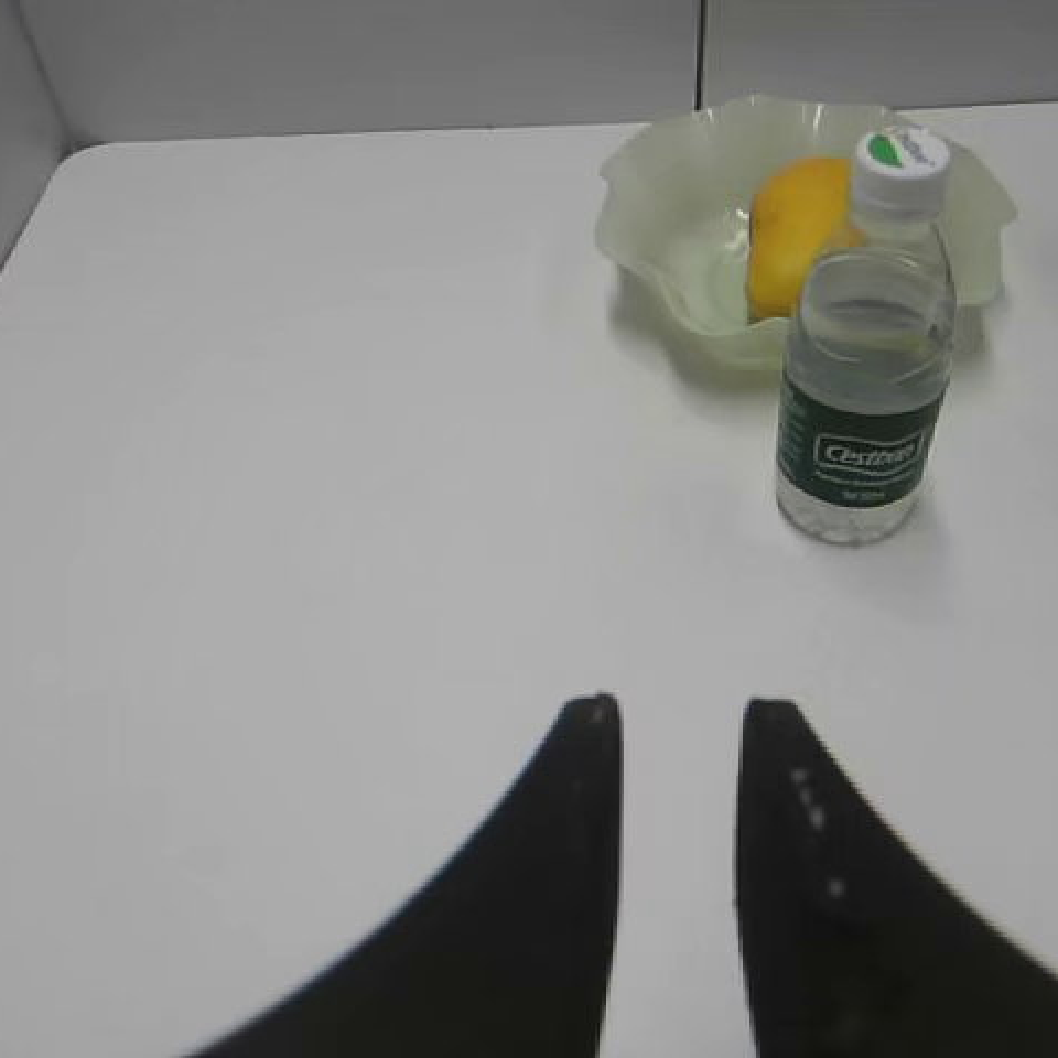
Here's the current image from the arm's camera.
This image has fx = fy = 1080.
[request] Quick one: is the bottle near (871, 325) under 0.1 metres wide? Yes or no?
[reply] Yes
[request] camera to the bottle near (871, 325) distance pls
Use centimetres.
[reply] The depth is 38.5 centimetres.
